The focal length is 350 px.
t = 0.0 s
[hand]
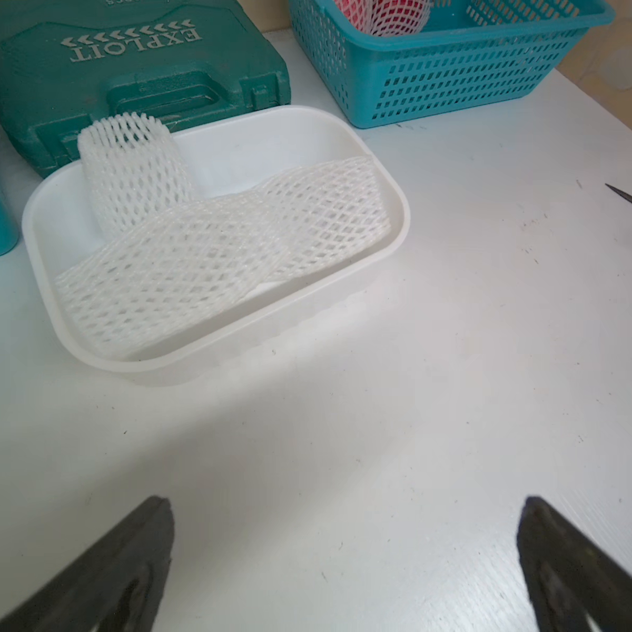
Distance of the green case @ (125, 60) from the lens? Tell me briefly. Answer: 316 millimetres, roughly.
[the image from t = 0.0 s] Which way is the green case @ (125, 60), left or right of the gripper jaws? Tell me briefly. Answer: From what I can see, left.
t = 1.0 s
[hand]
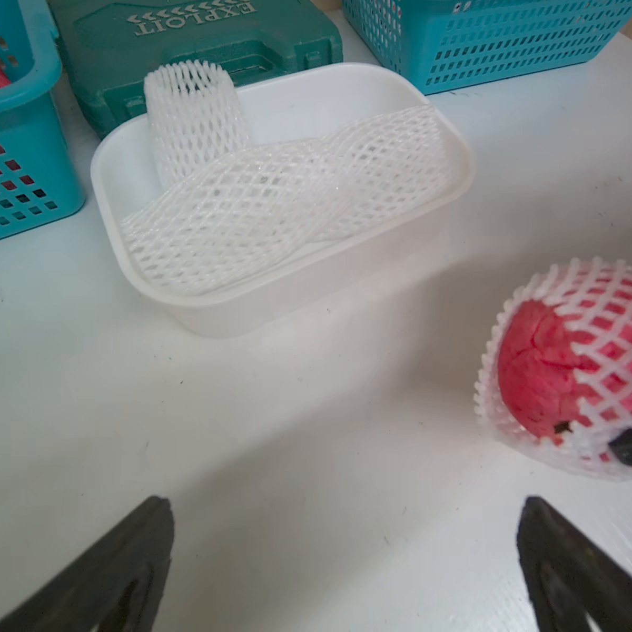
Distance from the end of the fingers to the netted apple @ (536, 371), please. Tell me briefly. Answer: I'd put it at 109 millimetres.
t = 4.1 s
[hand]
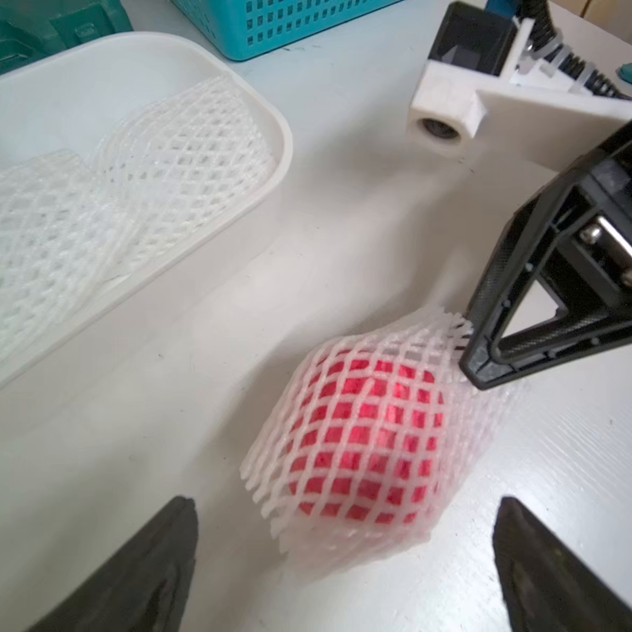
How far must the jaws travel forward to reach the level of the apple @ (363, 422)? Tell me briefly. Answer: It's 42 millimetres.
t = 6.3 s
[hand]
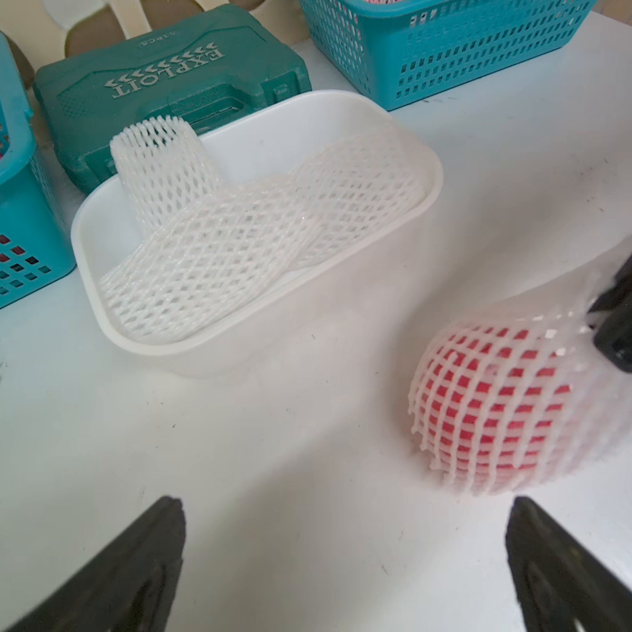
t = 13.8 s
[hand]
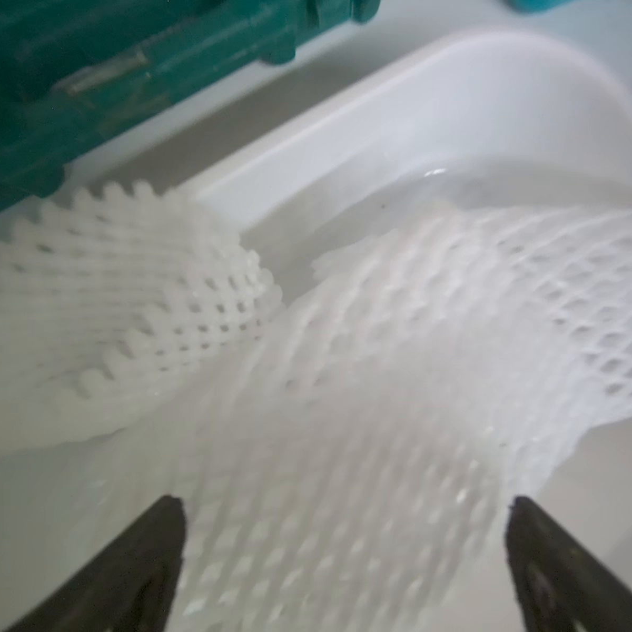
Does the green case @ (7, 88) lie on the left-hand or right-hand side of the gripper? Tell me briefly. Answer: Should be left.
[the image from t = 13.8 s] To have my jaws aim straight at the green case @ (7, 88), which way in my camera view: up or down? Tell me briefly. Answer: Up, in the camera frame.
